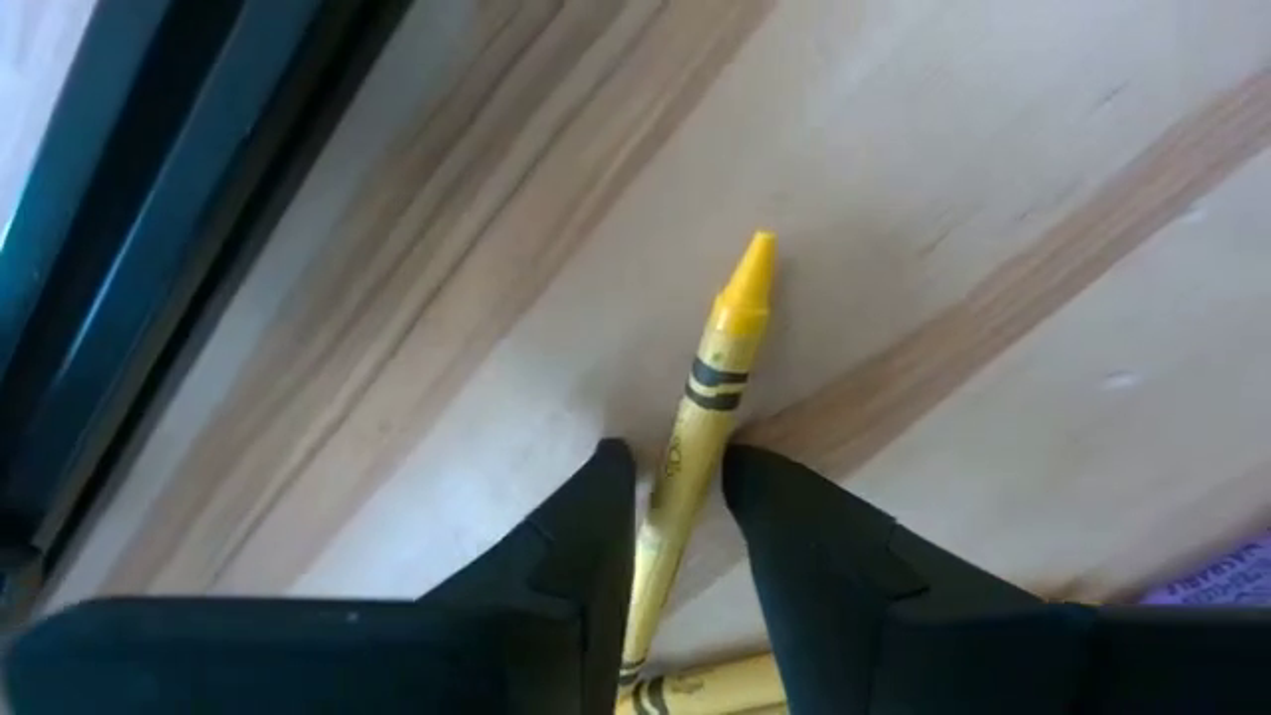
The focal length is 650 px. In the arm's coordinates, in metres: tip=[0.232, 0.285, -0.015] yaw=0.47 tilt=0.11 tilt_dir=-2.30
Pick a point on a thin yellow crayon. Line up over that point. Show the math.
Thin yellow crayon: at (709, 396)
Where the gripper would land: (699, 475)
Gap right in the picture ≈ 0.001 m
Gap up in the picture ≈ 0.022 m
Picture right, in the arm's axes = (cos(yaw), sin(yaw)) = (cos(0.47), sin(0.47)) = (0.892, 0.453)
Picture up, in the arm's axes = (-sin(yaw), cos(yaw)) = (-0.453, 0.892)
Move = gap right × picture right + gap up × picture up = 0.001 × (0.892, 0.453) + 0.022 × (-0.453, 0.892) = (-0.009, 0.020) m
Target = tip + move = (0.232, 0.285) + (-0.009, 0.020) = (0.223, 0.305) m
Length of the move = √((-0.009)² + 0.020²) = 0.022 m
Already lined up (within 0.02 m)? 0.022 ≥ 0.02, so no
